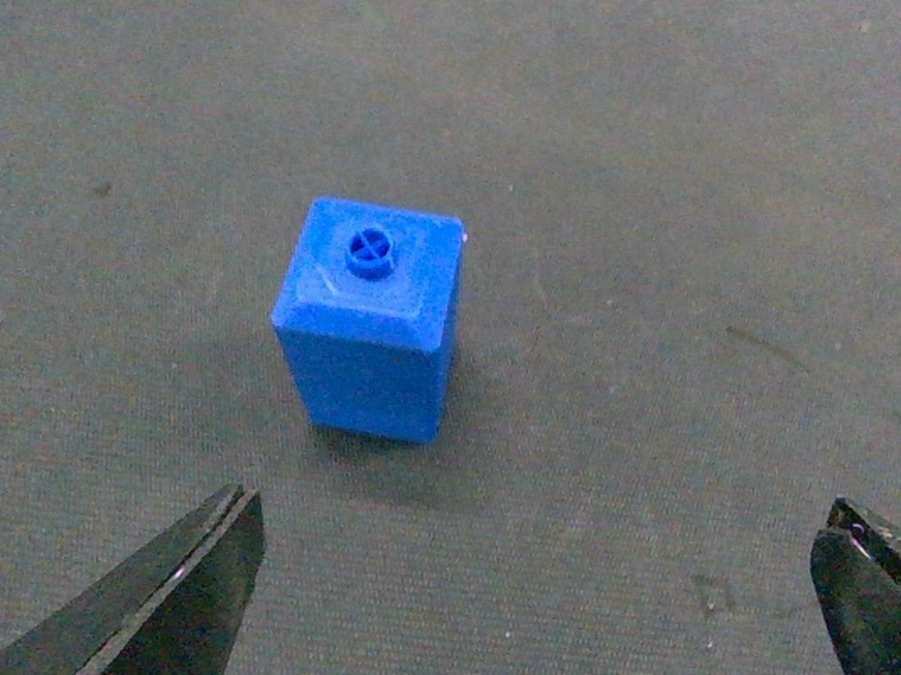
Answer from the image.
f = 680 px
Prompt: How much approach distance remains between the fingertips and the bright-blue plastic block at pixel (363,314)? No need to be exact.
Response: about 8 cm

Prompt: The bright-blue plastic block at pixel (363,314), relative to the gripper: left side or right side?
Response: left

